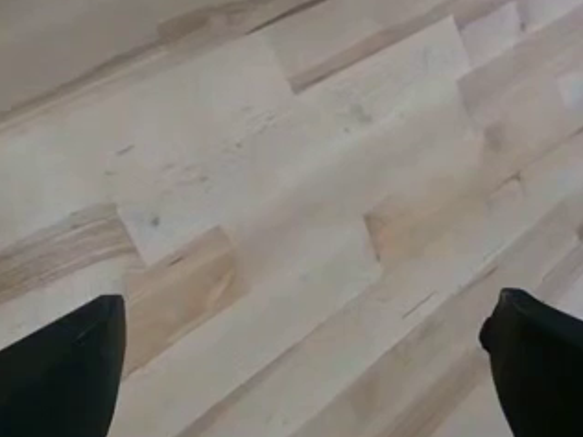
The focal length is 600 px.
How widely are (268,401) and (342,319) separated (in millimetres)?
69

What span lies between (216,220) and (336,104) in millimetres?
111

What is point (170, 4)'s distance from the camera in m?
0.313

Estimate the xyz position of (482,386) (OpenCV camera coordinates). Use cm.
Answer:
(14.1, 12.5, 45.4)

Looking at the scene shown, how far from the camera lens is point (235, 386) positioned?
337 mm

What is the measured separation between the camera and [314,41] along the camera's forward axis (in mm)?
367

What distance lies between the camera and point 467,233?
44.4cm

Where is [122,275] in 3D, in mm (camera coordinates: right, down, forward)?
(-86, 29, 300)

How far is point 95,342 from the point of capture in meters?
0.088

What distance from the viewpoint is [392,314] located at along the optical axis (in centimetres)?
40.4

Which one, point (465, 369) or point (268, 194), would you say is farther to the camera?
point (465, 369)

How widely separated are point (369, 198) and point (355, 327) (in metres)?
0.083

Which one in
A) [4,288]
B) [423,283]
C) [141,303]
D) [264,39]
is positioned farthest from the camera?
[423,283]

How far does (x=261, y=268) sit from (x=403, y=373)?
0.135 m

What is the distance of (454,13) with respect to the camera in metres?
0.436

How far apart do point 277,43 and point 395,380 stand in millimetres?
232

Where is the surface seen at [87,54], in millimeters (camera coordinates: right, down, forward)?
(-101, -81, 289)

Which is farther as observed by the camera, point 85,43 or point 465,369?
point 465,369

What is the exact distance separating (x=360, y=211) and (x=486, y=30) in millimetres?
183

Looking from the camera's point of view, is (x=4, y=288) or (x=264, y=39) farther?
(x=264, y=39)

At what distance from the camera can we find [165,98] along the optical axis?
1.024 feet

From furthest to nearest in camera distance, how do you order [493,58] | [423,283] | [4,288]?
[493,58], [423,283], [4,288]

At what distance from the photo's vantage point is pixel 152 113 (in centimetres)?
30.8
